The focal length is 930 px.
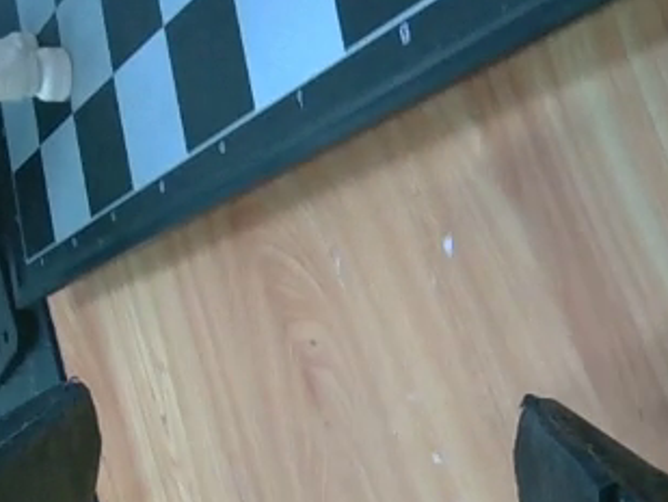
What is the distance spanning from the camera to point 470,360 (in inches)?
7.63

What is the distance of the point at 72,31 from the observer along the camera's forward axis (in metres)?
0.299

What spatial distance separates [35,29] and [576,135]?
8.75 inches

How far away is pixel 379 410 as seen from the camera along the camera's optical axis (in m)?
0.220

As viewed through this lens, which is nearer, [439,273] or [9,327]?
[439,273]

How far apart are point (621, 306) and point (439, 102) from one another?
60mm

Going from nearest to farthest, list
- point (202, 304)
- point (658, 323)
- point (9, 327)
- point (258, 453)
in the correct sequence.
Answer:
point (658, 323) → point (258, 453) → point (202, 304) → point (9, 327)

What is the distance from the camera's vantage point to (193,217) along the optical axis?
9.83 inches

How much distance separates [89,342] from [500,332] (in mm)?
224

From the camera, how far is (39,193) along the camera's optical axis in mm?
339

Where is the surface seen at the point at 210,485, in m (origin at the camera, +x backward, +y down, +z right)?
(-0.292, 0.075, -0.039)

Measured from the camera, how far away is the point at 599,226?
0.165 m

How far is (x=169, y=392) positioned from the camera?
12.30 inches

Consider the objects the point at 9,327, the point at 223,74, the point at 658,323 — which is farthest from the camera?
the point at 9,327

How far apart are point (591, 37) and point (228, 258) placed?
139 mm

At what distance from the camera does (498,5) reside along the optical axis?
0.153m

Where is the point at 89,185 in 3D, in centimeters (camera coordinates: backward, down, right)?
(-30.0, -2.1, -7.8)

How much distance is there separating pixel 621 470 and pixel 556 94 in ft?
0.286

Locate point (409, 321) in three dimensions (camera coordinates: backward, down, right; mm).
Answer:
(-209, 16, 17)

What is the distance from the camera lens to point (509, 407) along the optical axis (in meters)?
0.185

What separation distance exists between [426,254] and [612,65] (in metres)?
0.060

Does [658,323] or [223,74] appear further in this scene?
[223,74]

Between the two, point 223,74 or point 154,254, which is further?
point 154,254
